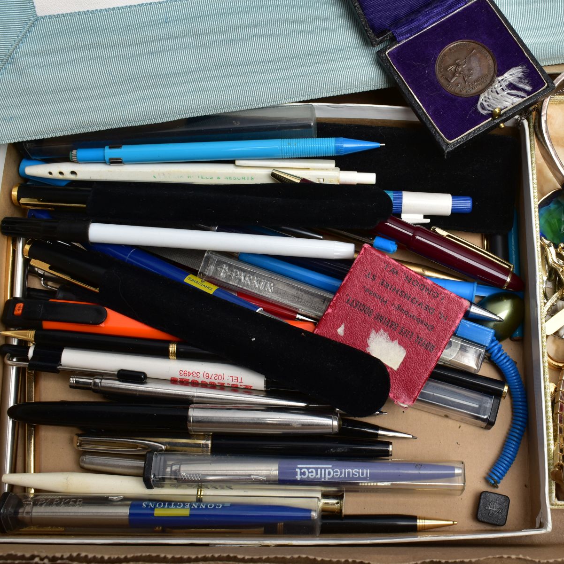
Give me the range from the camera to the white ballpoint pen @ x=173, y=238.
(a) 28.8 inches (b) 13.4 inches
b
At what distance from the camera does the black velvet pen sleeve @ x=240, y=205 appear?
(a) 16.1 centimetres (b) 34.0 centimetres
b
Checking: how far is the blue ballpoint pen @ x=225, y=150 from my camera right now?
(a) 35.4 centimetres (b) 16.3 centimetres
a
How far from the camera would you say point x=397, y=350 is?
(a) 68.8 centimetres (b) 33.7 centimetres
b
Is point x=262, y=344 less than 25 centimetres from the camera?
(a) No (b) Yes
a
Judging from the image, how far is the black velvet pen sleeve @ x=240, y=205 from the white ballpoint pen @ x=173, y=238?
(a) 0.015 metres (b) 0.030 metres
b
